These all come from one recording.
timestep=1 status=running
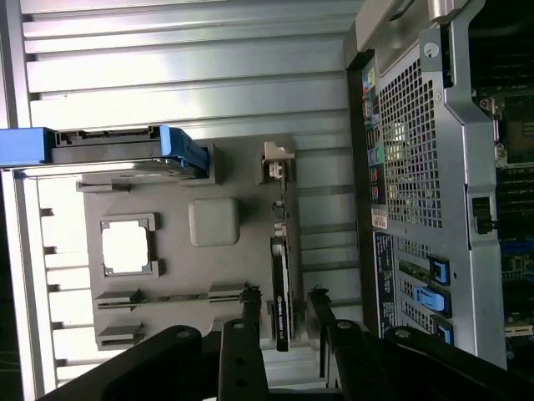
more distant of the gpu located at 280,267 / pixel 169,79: pixel 169,79
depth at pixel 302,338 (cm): 34
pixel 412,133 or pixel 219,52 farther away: pixel 219,52
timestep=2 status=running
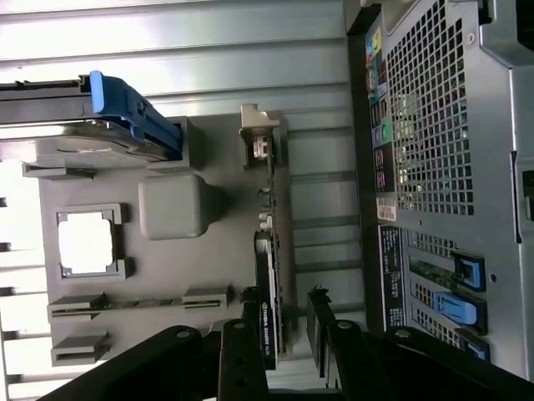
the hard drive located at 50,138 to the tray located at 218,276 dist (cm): 18
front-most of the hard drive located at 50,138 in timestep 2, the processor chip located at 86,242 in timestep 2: hard drive
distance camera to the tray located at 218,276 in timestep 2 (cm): 29
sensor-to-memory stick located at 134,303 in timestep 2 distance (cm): 27
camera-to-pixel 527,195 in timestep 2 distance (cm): 13
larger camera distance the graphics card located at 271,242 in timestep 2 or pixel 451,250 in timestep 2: graphics card located at 271,242 in timestep 2
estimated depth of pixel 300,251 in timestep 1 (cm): 34
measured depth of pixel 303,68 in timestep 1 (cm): 34
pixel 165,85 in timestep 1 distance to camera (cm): 34
